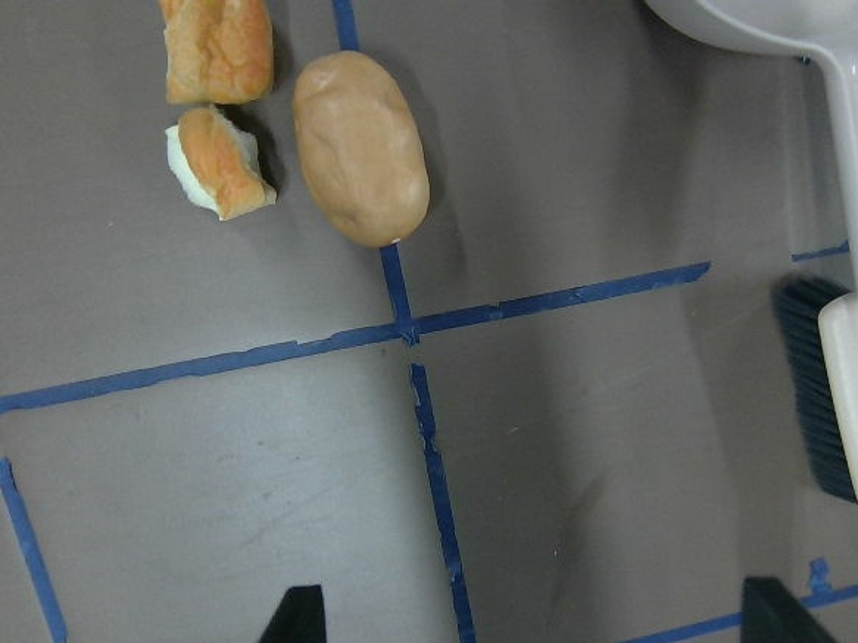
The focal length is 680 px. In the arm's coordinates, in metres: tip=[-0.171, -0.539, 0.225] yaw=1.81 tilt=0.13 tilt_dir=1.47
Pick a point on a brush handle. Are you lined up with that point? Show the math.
Brush handle: pixel (855, 327)
Where the gripper would land: (449, 390)
Error right in the image ≈ 0.214 m
Error up in the image ≈ 0.035 m
Image right, in the arm's axes = (cos(yaw), sin(yaw)) = (cos(1.81), sin(1.81)) = (-0.237, 0.972)
Image up, in the arm's axes = (-sin(yaw), cos(yaw)) = (-0.972, -0.237)
Move = error right * image right + error up * image up = 0.214 * (-0.237, 0.972) + 0.035 * (-0.972, -0.237) = (-0.085, 0.200) m
New position = tip + move = (-0.171, -0.539) + (-0.085, 0.200) = (-0.256, -0.339) m
Length of the move = sqrt((-0.085)^2 + 0.200^2) = 0.217 m
Lined up (within 0.02 m)? 0.217 >= 0.02, so no
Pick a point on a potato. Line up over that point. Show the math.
Potato: pixel (361, 155)
Where the gripper would land: (449, 390)
Error right in the image ≈ -0.041 m
Error up in the image ≈ 0.126 m
Image right, in the arm's axes = (cos(yaw), sin(yaw)) = (cos(1.81), sin(1.81)) = (-0.237, 0.972)
Image up, in the arm's axes = (-sin(yaw), cos(yaw)) = (-0.972, -0.237)
Move = error right * image right + error up * image up = -0.041 * (-0.237, 0.972) + 0.126 * (-0.972, -0.237) = (-0.113, -0.070) m
New position = tip + move = (-0.171, -0.539) + (-0.113, -0.070) = (-0.284, -0.609) m
Length of the move = sqrt((-0.113)^2 + (-0.070)^2) = 0.133 m
Lined up to begin with (within 0.02 m)? 0.133 >= 0.02, so no
